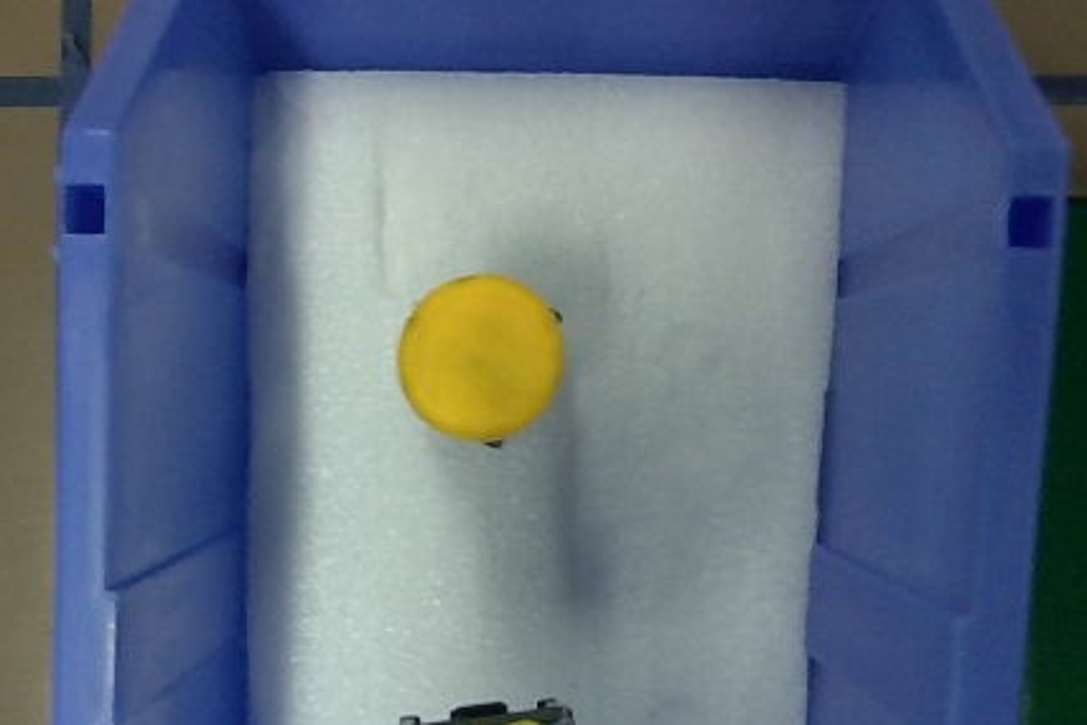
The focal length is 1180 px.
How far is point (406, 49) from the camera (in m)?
0.34
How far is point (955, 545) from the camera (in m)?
0.25
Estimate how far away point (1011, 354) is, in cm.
23.7
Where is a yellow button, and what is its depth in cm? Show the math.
Pixel: (482, 342)
Endpoints: (481, 276), (481, 441)
Apparent size = 441 - 276 = 165 px
Physical size ~ 3.8 cm
Depth = focal length * physical size / apparent size = 1180 * 3.8 / 165 = 27.2 cm
